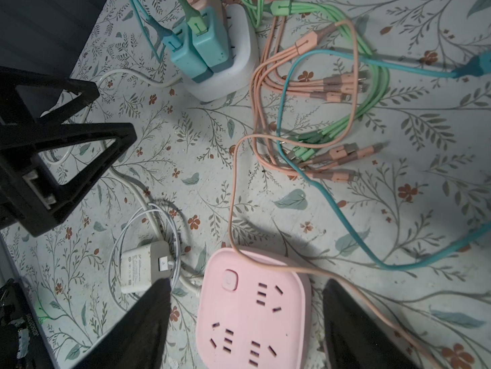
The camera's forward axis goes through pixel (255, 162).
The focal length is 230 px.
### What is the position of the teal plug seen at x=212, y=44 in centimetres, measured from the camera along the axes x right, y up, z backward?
(-3.4, 10.8, -22.3)

